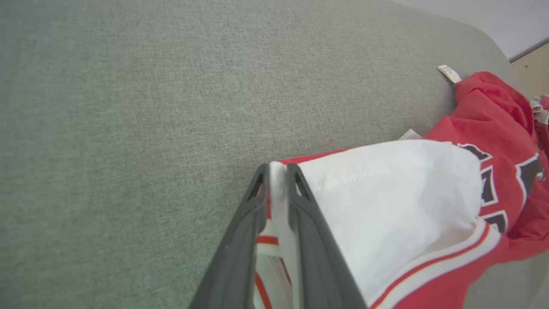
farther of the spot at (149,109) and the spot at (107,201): spot at (149,109)
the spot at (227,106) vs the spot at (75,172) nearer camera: spot at (75,172)
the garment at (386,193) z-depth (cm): 10
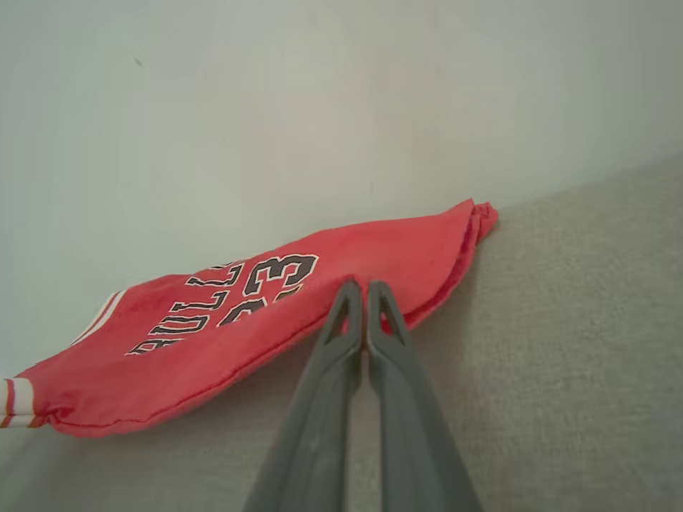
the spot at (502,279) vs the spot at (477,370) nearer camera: spot at (477,370)
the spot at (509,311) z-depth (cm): 17
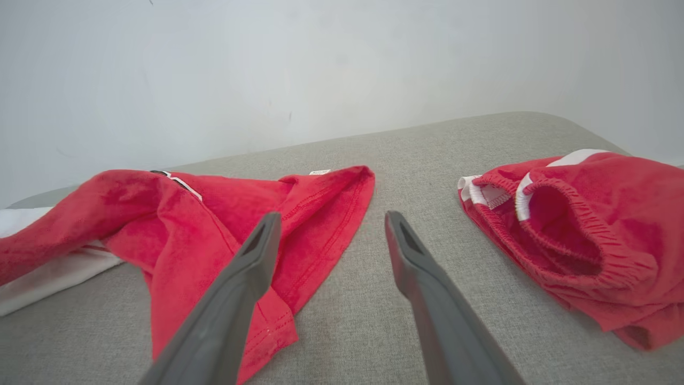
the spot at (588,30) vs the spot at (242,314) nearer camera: spot at (242,314)
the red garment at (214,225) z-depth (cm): 20
